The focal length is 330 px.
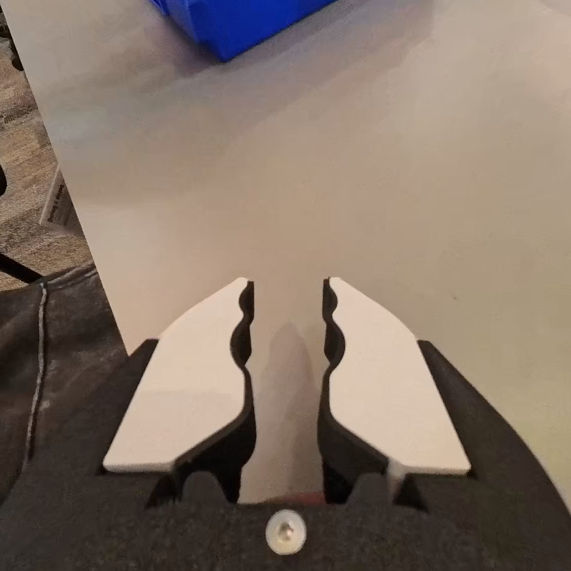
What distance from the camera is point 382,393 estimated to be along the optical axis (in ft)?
0.246

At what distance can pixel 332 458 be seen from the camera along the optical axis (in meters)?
0.072

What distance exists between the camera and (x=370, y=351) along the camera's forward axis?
3.45 inches

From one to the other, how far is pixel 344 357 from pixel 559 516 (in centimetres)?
4.9

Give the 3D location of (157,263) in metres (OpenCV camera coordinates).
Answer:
(-0.089, -0.014, 0.229)

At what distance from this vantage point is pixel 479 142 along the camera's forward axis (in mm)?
236

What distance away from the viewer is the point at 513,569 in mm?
43

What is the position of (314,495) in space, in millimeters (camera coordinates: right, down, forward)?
(14, 104, 154)

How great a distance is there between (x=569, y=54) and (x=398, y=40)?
0.428ft

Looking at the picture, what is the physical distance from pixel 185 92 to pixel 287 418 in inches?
11.62

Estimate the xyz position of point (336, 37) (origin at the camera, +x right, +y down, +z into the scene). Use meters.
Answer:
(0.047, -0.224, 0.313)

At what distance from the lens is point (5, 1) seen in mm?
440

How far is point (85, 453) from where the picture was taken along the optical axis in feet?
0.203

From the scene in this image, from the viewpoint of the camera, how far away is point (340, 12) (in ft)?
1.075

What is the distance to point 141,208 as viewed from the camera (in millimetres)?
255

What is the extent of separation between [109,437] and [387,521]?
5.5cm
